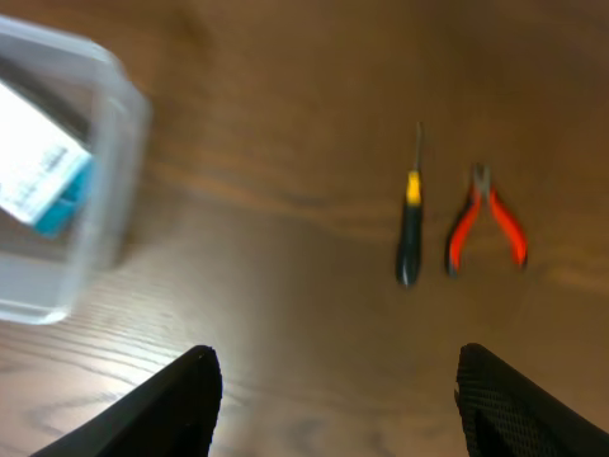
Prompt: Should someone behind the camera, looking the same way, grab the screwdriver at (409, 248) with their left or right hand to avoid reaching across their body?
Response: Right

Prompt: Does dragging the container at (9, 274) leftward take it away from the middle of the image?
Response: Yes

